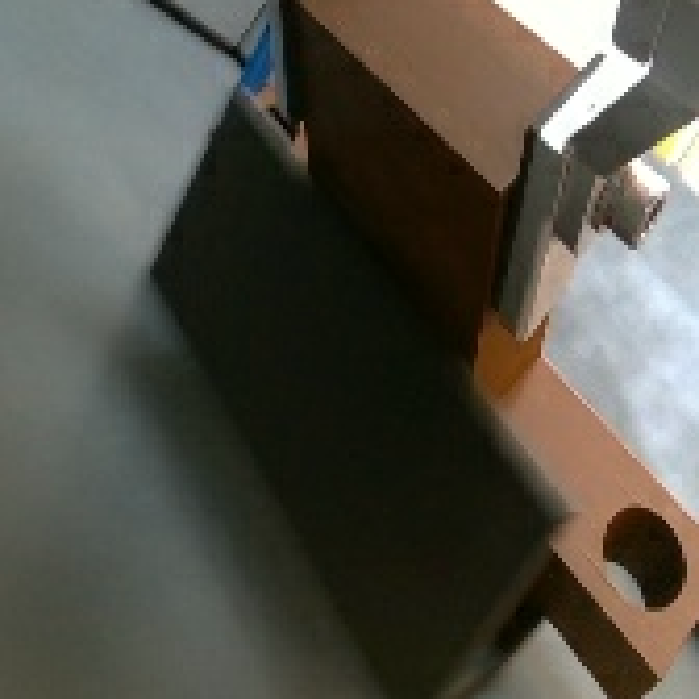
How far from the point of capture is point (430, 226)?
0.13 meters

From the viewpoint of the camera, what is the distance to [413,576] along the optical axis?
135 mm

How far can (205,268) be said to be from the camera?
0.18 metres

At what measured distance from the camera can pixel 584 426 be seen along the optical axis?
16.5 centimetres

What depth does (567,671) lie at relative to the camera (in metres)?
0.20

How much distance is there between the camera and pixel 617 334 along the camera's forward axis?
380 mm

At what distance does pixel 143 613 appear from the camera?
11.1 cm

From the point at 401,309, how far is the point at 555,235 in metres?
0.04

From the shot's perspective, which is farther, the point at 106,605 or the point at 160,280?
the point at 160,280

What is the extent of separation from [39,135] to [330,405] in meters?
0.12

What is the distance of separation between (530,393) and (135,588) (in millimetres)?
103

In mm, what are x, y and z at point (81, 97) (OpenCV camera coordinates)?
(-101, -71, 245)

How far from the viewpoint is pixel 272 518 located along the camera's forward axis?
152 millimetres

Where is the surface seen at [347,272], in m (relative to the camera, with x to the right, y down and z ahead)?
(0.000, -0.013, 0.150)

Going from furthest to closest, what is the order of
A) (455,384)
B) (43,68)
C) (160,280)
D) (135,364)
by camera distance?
(43,68), (160,280), (135,364), (455,384)

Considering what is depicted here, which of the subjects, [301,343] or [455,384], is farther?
[301,343]

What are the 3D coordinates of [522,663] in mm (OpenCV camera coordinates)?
(48, 66, 182)

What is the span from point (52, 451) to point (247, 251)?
0.211ft

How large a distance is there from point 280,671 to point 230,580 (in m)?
0.02

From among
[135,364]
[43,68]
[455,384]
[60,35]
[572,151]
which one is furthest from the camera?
[60,35]

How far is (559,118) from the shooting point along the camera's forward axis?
0.323 feet

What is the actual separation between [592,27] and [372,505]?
717 millimetres

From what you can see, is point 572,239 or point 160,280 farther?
point 160,280
